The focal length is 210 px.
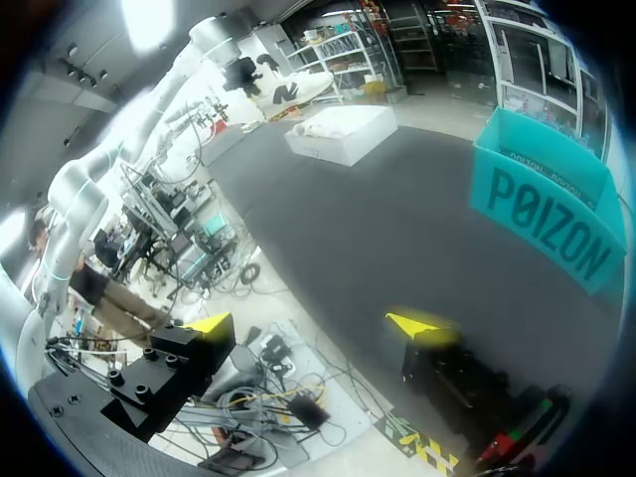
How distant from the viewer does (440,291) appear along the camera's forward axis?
1.004 ft

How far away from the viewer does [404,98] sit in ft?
8.983

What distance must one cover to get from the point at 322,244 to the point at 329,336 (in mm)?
214

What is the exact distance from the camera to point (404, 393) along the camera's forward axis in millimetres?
234

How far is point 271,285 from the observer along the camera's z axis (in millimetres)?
1515

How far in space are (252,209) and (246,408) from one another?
98.7 centimetres

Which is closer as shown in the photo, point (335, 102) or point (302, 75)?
point (302, 75)

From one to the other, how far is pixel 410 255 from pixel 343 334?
195 millimetres

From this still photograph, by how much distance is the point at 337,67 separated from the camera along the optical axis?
2.921 m

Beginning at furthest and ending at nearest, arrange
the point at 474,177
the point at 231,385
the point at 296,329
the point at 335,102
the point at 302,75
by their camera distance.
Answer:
the point at 335,102 > the point at 296,329 > the point at 231,385 > the point at 302,75 > the point at 474,177

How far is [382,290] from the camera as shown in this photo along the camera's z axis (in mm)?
359

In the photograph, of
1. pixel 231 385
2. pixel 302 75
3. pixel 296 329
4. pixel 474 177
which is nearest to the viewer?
pixel 474 177

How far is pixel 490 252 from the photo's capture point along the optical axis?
0.954ft

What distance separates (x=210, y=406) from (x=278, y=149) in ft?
4.663

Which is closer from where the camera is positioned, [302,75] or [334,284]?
[334,284]

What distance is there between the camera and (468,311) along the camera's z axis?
260mm

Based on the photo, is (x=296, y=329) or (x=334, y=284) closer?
(x=334, y=284)

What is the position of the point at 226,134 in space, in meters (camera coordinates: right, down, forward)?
(-1.128, -1.405, 2.362)

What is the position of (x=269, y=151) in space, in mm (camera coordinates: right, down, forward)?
(-229, -492, 1069)

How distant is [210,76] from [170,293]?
163.61 inches

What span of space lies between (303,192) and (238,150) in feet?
3.456

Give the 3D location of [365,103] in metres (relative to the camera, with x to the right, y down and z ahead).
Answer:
(0.854, -2.172, 2.738)

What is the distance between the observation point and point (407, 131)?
641 mm
